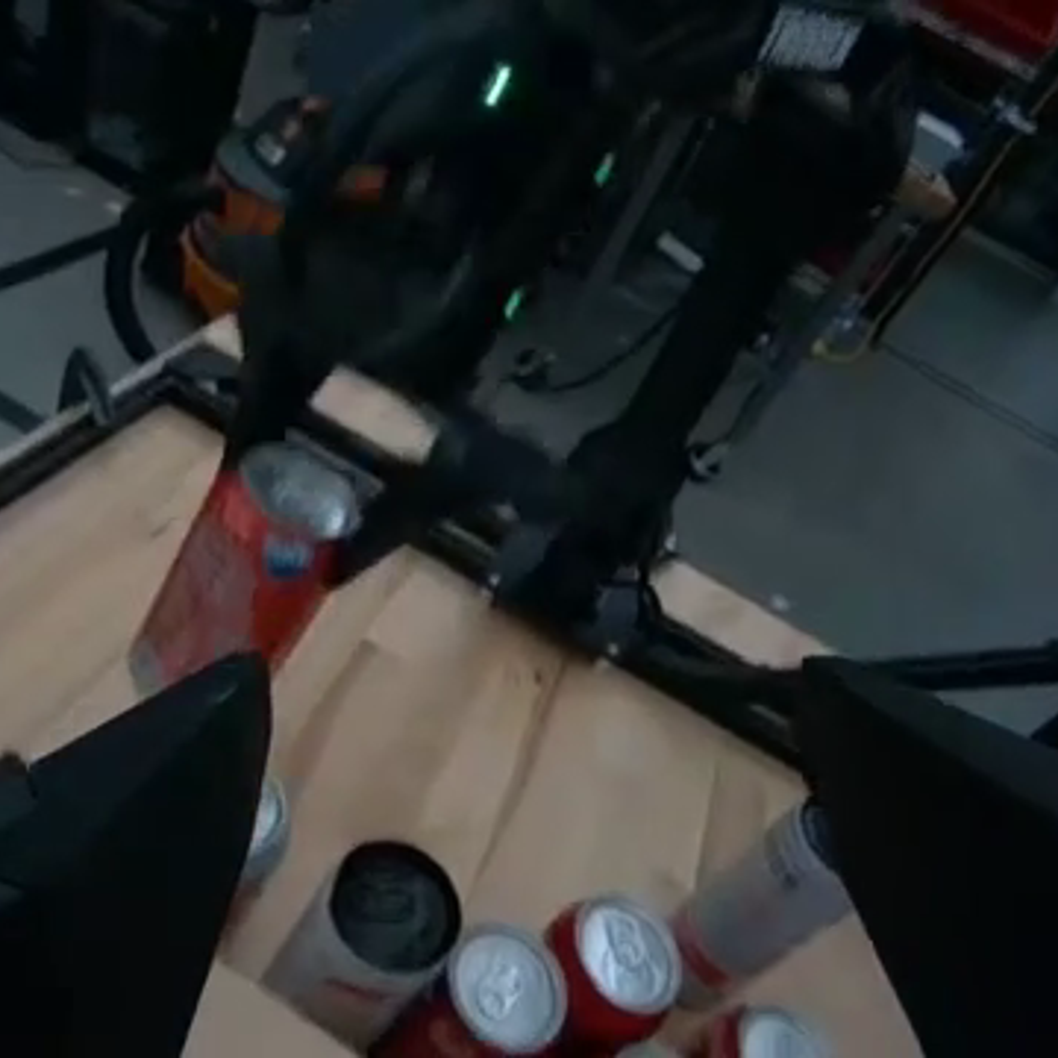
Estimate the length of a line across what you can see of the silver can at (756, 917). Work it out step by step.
True size ≈ 5.2 cm
Edge pixels: (726, 872), (783, 957)
Size in the image = √((783 - 726)² + (957 - 872)²) = 102 px
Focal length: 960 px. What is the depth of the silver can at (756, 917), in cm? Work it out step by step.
Depth = focal length · true size / size in the image = 960 · 5.2 / 102 = 48.9 cm
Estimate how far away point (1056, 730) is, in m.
0.672
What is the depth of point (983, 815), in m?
0.075
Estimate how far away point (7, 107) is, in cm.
279.8
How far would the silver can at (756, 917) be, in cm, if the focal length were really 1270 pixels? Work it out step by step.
Depth = focal length · true size / size in the image = 1270 · 5.2 / 102 = 64.7 cm
